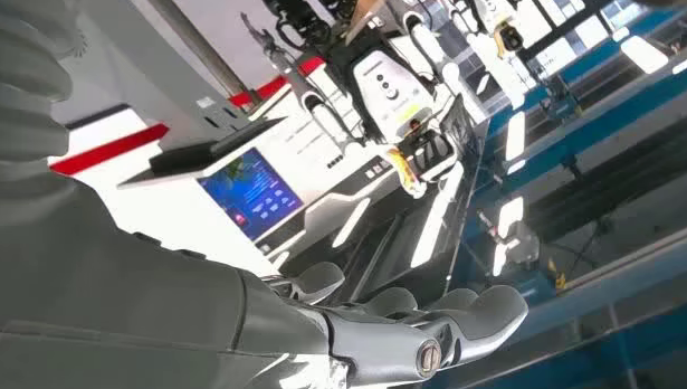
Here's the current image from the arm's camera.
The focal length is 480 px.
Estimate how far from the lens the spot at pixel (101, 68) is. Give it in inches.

I'd say 54.8in.

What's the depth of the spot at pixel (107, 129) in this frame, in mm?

Around 3581mm.

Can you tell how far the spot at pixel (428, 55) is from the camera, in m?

The depth is 2.188m.

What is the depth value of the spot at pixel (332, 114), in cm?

Around 216.2cm.

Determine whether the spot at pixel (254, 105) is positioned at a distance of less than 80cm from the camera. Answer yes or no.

no

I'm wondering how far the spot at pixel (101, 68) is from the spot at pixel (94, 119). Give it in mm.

Looks like 2421mm.

